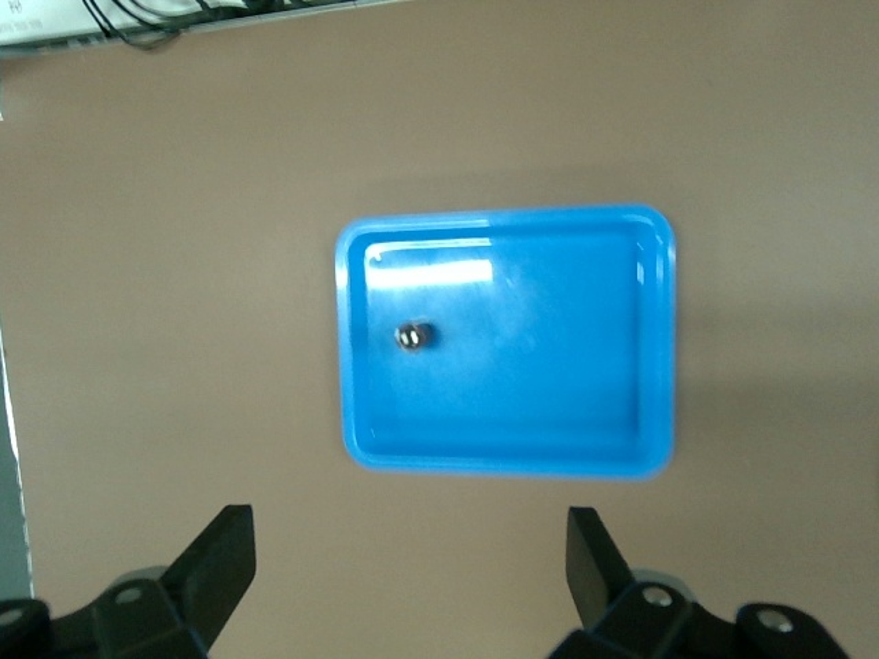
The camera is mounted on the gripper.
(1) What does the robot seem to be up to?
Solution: It may be about to pick up the small shiny object from the blue tray, or it may have just put it there.
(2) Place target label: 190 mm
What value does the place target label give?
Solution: 190 mm
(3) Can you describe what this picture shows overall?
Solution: A shallow blue tray with rounded corners sits on a plain tan surface, holding a small shiny round metallic object on its left side. Two black gripper fingers reach in from the bottom corners. Some dark cables lie along a pale strip at the top left.
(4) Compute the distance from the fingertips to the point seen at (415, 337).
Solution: 14.7 inches.
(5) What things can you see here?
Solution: Blue tray, small shiny metallic object, black gripper fingers, dark cables
